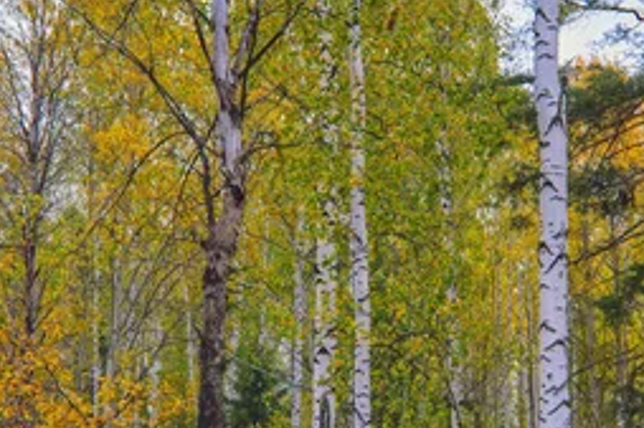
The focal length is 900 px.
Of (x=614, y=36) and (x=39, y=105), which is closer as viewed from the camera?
(x=614, y=36)

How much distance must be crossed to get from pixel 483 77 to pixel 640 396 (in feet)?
20.8

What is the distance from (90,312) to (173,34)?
26.2ft

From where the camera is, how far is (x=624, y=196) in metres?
11.5

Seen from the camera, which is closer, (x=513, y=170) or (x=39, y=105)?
(x=513, y=170)

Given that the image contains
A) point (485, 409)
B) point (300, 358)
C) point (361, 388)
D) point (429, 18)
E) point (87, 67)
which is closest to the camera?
point (361, 388)

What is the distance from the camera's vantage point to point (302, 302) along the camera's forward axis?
14.4 meters

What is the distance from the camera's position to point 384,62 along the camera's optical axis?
9.91m

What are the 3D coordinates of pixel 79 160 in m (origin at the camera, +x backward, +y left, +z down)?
(-15.33, 4.10, -0.90)

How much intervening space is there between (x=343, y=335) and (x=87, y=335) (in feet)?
26.8

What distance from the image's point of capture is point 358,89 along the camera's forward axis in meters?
9.27

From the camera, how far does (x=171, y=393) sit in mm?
14650

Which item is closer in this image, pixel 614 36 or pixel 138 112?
pixel 614 36

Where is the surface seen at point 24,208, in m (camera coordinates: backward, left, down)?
(-8.04, 2.65, -0.04)

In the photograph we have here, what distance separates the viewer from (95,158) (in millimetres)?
13844

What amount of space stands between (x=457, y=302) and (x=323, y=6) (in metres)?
3.82

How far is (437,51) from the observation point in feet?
31.3

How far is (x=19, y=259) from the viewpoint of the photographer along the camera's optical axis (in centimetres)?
1381

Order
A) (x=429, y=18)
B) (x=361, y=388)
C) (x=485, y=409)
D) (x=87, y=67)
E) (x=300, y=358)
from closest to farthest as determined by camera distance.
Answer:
(x=361, y=388) → (x=429, y=18) → (x=87, y=67) → (x=300, y=358) → (x=485, y=409)

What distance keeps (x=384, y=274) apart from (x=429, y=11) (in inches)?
126

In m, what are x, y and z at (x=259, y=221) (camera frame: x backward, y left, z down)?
(-14.65, 1.01, 0.13)

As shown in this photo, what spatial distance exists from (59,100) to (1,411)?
530cm

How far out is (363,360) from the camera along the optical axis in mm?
8863
